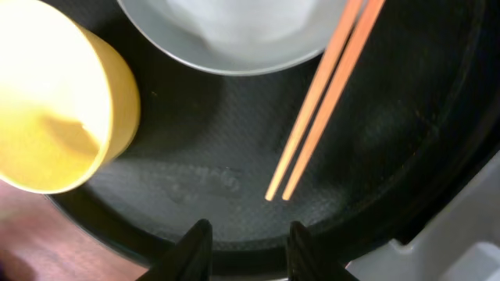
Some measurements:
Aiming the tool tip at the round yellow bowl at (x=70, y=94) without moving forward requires 14.2 centimeters left and 2.0 centimeters up.
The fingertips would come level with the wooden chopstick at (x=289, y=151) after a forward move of 8.3 centimeters.
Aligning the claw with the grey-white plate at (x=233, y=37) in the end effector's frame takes 1.0 centimeters left and 6.3 centimeters up.
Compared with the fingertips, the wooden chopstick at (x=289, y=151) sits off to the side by 2.8 centimeters right.
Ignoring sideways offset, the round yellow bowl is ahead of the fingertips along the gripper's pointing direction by 12.5 centimeters.
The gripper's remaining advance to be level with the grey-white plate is 11.0 centimeters.
